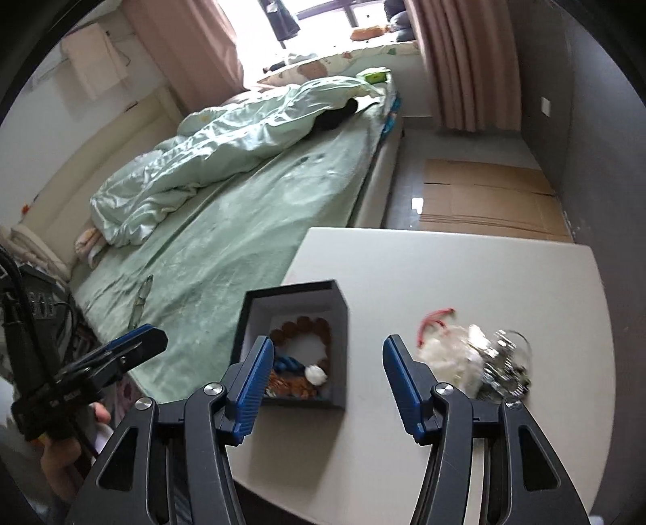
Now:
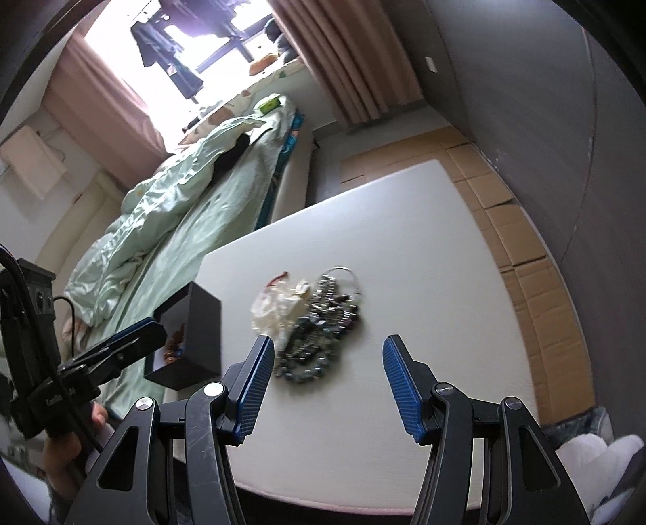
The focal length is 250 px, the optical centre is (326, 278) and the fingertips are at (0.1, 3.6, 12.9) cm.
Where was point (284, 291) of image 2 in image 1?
[460, 338]
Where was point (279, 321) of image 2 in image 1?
[458, 373]
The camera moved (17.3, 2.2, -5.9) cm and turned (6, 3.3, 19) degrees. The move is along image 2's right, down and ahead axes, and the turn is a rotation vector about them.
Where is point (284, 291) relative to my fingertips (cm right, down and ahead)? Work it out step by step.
In image 1: (460, 338)
Lens distortion: too large to triangulate
Estimated depth ≈ 27.0 cm
Right of the camera = (x − centre x) × depth ÷ focal length = (284 − 326) × 27.0 ÷ 250 = -4.5 cm
Down from the camera = (y − centre y) × depth ÷ focal length = (291 − 278) × 27.0 ÷ 250 = 1.4 cm
Offset = (right, down, depth) − fingertips = (-4.5, 1.4, 27.0) − (0.1, 3.6, 12.9) = (-4.6, -2.2, 14.1) cm
Would closing now pinch that exact spot? no
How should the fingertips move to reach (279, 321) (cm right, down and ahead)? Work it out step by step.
In image 1: (458, 373)
Lens distortion: too large to triangulate
Estimated depth ≈ 23.7 cm
Right of the camera = (x − centre x) × depth ÷ focal length = (279 − 326) × 23.7 ÷ 250 = -4.5 cm
Down from the camera = (y − centre y) × depth ÷ focal length = (321 − 278) × 23.7 ÷ 250 = 4.1 cm
Offset = (right, down, depth) − fingertips = (-4.5, 4.1, 23.7) − (0.1, 3.6, 12.9) = (-4.6, 0.5, 10.8) cm
Would closing now pinch that exact spot? no
